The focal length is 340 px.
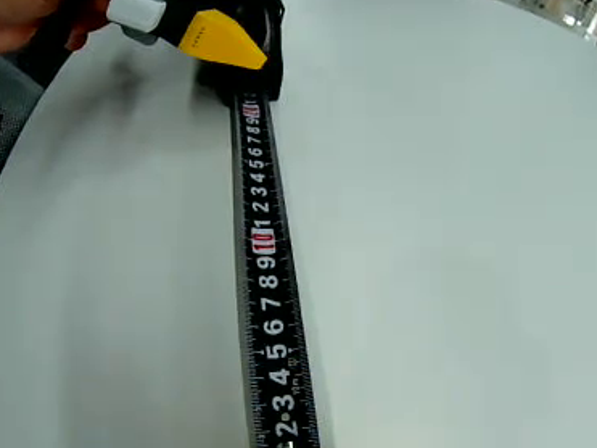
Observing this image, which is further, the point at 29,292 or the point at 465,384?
the point at 29,292

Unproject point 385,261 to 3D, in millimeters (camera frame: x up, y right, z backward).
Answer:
(-18, 42, -161)

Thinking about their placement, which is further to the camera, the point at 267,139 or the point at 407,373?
the point at 267,139

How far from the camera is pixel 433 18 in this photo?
0.344m

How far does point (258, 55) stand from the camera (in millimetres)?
184

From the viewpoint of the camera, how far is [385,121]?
0.218m

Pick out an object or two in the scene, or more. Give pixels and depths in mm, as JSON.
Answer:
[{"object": "blade", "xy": [266, 273], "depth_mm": 133}]

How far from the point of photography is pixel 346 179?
18.8 cm

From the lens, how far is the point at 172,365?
0.132 meters

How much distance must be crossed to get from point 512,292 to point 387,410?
0.094m

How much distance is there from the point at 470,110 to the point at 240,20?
178 millimetres

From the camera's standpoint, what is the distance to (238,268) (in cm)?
14.3

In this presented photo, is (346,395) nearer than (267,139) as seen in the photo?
Yes

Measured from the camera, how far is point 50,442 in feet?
0.350

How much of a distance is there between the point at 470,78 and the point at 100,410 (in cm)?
36.2

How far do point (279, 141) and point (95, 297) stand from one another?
136mm

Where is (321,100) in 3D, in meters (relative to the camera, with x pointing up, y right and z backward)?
(0.087, 0.015, -0.228)

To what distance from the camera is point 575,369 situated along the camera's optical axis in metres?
0.130
